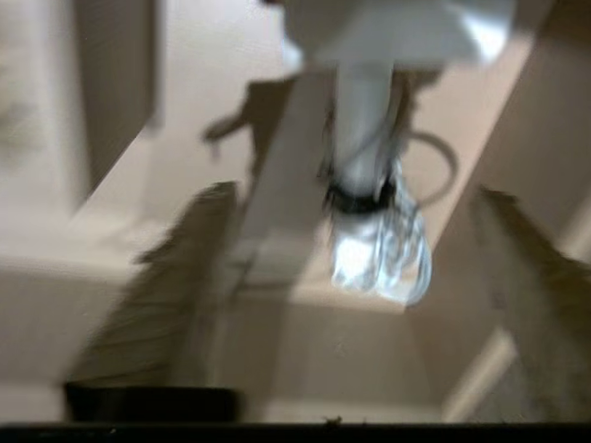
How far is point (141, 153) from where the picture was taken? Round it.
0.29 m

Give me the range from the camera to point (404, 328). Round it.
0.38 m

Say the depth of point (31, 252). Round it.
0.33 m

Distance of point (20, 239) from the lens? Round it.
0.33 m

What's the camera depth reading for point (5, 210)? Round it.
0.31 m

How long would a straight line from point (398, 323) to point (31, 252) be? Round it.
0.32 m

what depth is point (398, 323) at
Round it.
0.38 m

